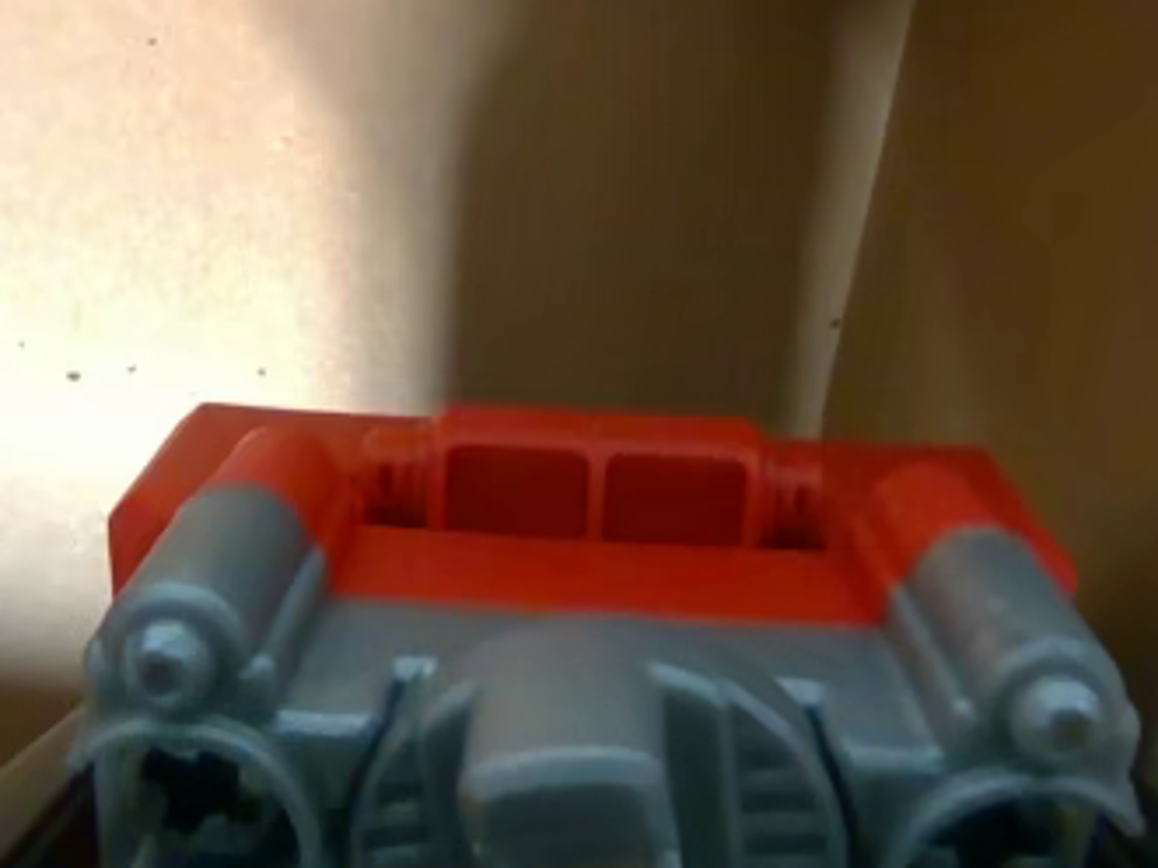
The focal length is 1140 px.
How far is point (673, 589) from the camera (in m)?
0.080
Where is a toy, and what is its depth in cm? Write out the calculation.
Position in the image: (610, 708)
Opposite edges: (89, 702), (1135, 714)
Apparent span = √((1135 − 89)² + (714 − 702)²) = 1046 px
Actual span ≈ 6.1 cm
Depth = focal length × actual span / apparent span = 1140 × 6.1 / 1046 = 6.6 cm
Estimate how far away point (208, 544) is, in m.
0.071
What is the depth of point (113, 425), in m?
0.169
